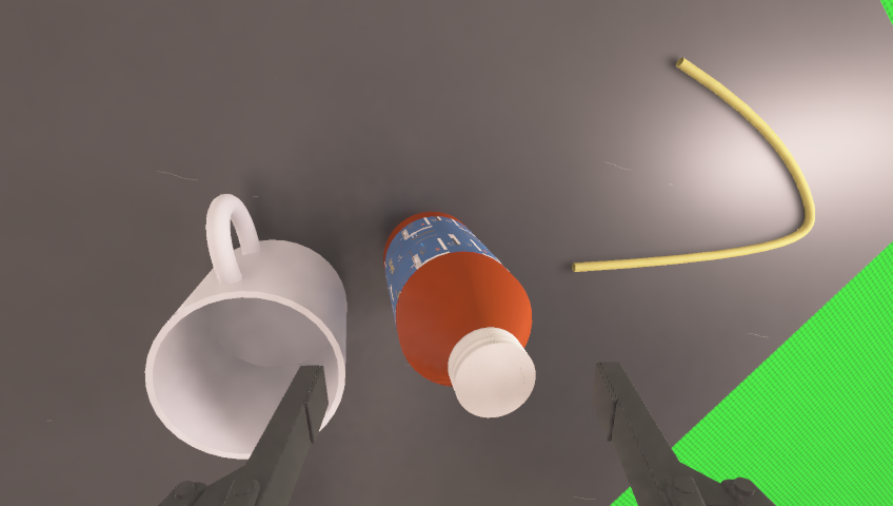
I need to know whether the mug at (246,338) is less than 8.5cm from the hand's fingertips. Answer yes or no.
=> no
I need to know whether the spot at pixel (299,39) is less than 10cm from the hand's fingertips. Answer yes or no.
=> no
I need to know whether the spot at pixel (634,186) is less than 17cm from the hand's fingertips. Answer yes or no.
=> no
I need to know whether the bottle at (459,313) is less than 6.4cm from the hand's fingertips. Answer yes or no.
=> yes
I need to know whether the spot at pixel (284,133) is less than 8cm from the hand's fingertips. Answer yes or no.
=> no
